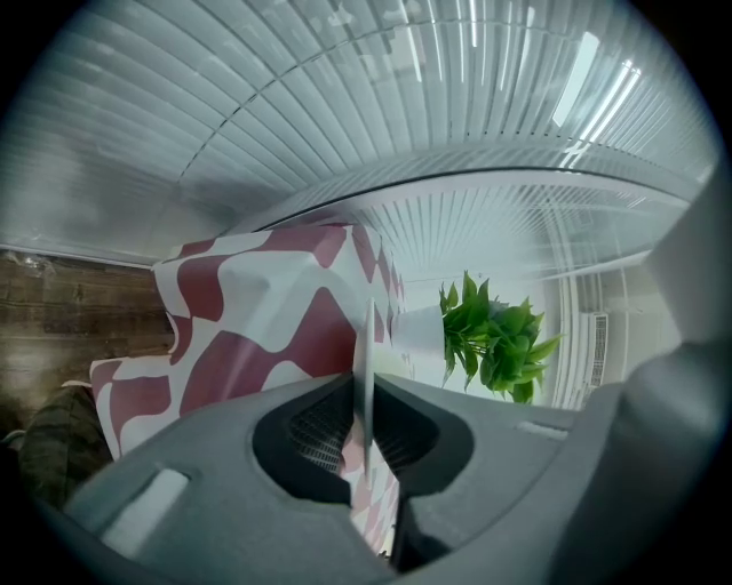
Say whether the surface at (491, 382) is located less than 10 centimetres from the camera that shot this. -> no
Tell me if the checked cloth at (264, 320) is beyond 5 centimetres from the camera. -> yes
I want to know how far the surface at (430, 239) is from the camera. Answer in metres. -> 0.497 metres
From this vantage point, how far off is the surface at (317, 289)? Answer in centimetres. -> 11.7 centimetres
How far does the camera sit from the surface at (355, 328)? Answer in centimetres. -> 16.2 centimetres
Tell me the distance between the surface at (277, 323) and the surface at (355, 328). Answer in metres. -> 0.088 metres
